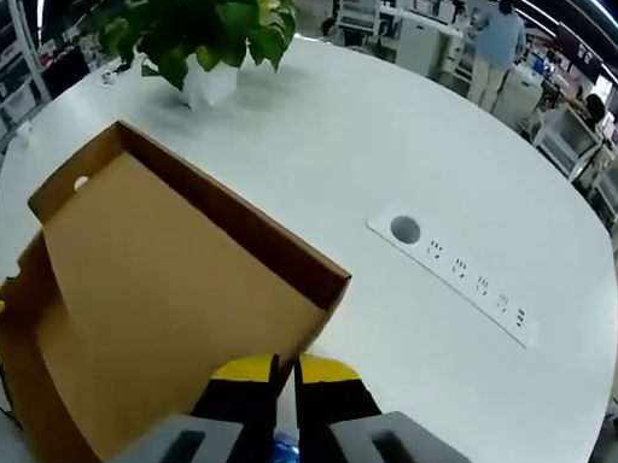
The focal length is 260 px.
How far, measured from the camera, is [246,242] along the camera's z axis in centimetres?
17.1

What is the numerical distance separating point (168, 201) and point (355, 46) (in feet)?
11.135

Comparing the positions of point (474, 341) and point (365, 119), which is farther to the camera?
point (365, 119)

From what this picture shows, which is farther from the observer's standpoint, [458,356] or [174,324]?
[458,356]

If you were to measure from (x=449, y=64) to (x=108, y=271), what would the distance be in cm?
325.7

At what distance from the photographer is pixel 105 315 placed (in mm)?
135

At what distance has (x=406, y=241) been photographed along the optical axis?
295 millimetres

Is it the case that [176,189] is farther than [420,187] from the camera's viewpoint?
No

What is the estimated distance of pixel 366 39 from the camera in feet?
7.963

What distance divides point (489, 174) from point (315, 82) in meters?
0.415

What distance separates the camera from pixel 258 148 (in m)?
0.371

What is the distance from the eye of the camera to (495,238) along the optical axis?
0.308m

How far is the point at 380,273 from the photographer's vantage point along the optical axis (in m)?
0.271

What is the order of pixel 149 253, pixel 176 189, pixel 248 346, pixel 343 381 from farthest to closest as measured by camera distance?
1. pixel 176 189
2. pixel 149 253
3. pixel 248 346
4. pixel 343 381

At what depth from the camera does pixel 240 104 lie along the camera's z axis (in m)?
0.447

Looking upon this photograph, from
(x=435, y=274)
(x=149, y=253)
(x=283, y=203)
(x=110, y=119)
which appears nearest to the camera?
(x=149, y=253)

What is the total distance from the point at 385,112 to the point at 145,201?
45.1 centimetres

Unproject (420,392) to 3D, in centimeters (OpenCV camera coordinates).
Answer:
(11.7, 15.9, 20.1)

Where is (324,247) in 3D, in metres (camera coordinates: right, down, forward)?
(0.017, 0.018, 0.284)

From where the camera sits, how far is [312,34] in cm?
311.6

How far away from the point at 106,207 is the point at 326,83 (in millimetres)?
507

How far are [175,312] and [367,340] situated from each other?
17.8cm

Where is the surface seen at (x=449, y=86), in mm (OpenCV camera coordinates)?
(1593, -1616, 2176)
